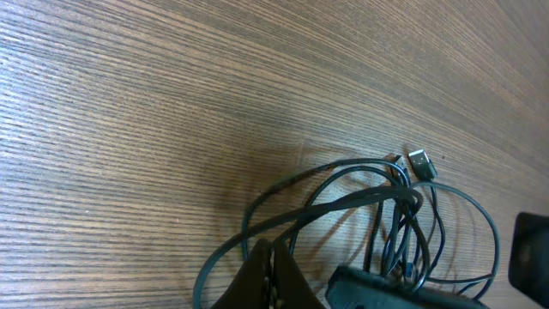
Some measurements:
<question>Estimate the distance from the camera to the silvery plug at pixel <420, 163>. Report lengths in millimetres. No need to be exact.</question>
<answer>Close to 233 millimetres.</answer>
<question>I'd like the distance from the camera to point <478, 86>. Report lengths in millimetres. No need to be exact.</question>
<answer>Point <478, 86> sits about 276 millimetres away.</answer>
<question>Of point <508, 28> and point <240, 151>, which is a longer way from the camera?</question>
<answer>Looks like point <508, 28>.</answer>
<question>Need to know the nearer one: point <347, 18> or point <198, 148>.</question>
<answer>Point <198, 148> is closer.</answer>
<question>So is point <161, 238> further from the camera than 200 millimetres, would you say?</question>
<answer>no</answer>
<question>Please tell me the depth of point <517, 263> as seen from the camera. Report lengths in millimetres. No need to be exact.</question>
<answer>151 millimetres from the camera.</answer>
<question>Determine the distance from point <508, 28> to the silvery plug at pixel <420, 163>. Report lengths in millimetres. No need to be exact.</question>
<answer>Approximately 201 millimetres.</answer>
